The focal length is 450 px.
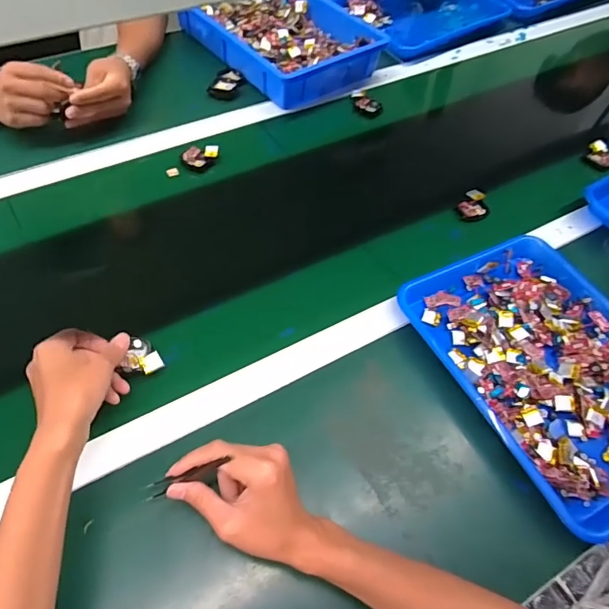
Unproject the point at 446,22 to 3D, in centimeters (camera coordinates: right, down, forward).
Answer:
(30.0, -60.2, 107.5)

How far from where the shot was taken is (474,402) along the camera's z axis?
19.24 inches

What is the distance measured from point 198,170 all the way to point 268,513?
1.727 ft

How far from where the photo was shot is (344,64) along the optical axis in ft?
2.70

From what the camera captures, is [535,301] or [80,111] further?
[80,111]

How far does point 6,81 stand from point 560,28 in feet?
3.62

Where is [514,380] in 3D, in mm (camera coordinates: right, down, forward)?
(236, 90, 521)

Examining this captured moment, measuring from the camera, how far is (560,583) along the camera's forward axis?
66.7cm

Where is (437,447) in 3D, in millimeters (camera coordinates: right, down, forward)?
(142, 158, 481)

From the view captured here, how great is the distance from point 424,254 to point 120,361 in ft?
1.45

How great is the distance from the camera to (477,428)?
1.585 ft

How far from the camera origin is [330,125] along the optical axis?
81.7 centimetres

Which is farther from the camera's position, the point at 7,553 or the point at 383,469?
the point at 383,469

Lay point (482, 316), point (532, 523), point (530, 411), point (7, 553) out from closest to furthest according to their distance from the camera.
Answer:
1. point (7, 553)
2. point (532, 523)
3. point (530, 411)
4. point (482, 316)

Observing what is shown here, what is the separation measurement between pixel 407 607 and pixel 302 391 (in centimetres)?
21.9

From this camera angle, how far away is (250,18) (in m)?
0.90

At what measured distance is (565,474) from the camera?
45.9 cm

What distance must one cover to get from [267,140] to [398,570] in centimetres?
66.0

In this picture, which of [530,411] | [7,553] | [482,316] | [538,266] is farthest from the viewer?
[538,266]

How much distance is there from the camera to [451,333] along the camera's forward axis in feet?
1.86

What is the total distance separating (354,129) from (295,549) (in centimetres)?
68.5

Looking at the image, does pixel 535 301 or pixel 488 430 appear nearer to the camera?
pixel 488 430

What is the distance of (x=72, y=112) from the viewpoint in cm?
66.1
